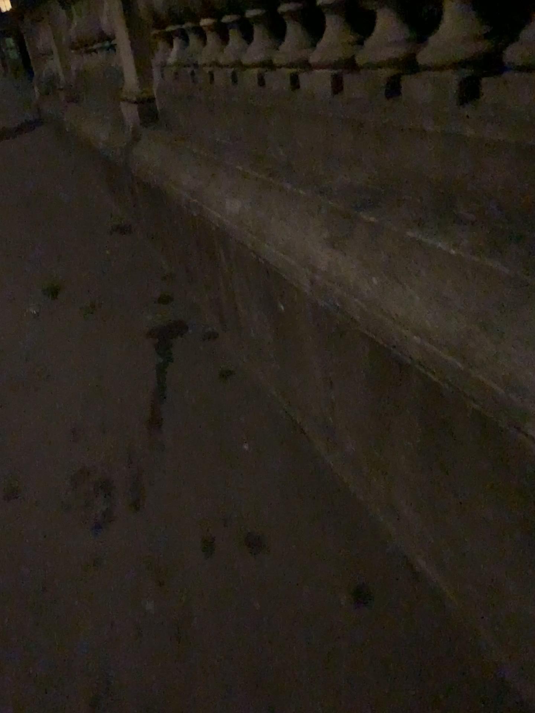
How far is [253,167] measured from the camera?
6.39 feet

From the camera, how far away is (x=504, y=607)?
3.65 feet

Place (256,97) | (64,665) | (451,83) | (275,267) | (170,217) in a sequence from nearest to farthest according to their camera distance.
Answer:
(451,83), (64,665), (275,267), (256,97), (170,217)

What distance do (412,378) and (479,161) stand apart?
43cm

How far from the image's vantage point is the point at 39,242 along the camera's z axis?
388cm

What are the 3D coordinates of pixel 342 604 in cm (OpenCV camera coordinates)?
(18, 60, 138)

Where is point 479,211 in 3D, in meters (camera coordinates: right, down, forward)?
(0.40, -0.26, 1.12)

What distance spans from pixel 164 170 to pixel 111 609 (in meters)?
1.90

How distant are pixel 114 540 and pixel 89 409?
671 millimetres

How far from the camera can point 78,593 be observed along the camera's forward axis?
151 centimetres

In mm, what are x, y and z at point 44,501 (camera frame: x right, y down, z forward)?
(-677, 466, 1805)

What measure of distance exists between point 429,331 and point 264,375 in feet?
3.44

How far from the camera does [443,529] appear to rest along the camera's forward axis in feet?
4.05

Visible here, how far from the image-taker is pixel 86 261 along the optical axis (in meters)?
3.46

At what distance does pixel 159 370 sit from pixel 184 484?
0.69 m

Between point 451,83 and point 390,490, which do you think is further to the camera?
point 390,490

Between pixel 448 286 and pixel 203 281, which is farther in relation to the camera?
pixel 203 281

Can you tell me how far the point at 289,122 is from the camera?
1.80 metres

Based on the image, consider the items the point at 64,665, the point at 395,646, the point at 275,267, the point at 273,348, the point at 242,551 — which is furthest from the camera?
the point at 273,348

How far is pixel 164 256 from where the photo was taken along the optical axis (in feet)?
9.78

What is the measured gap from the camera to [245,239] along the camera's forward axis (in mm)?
1848

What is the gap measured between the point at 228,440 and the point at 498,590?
1009 mm

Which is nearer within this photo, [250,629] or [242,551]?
[250,629]
